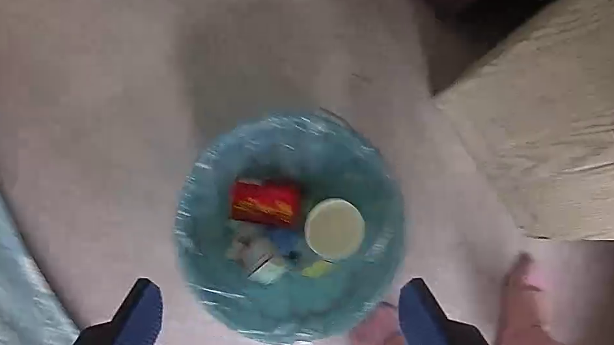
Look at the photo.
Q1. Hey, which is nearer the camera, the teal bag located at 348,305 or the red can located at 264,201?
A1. teal bag

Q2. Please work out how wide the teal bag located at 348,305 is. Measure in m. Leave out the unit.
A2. 0.234

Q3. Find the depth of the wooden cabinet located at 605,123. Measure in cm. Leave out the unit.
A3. 35.3

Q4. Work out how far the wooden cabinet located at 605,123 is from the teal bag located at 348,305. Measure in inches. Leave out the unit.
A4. 14.7

